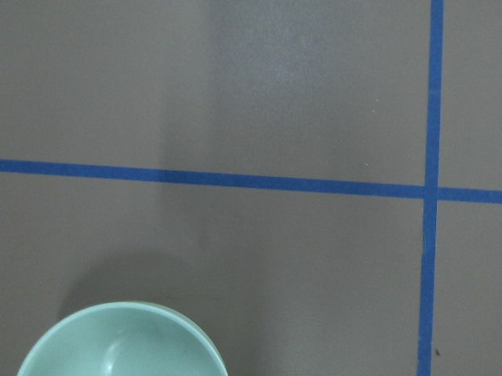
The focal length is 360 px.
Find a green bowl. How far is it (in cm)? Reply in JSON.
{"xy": [126, 338], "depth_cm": 26.3}
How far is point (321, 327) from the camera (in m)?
0.27
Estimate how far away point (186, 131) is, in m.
0.28
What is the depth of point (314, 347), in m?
0.27
